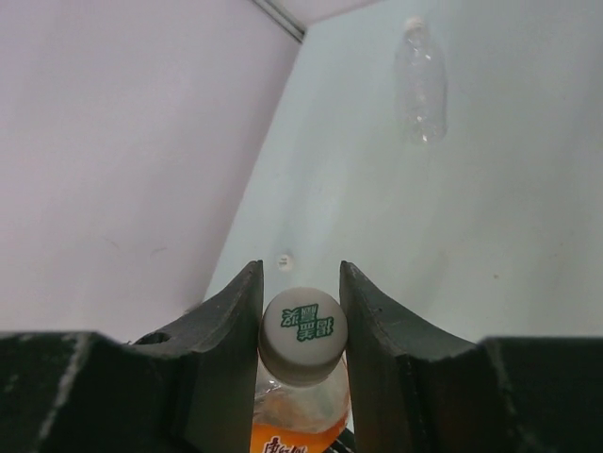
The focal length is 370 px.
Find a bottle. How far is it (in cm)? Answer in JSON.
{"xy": [419, 57], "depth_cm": 59.1}
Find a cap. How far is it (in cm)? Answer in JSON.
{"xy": [304, 323], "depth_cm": 13.0}
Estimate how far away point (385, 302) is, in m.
0.100
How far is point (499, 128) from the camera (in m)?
0.460
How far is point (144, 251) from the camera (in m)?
0.794
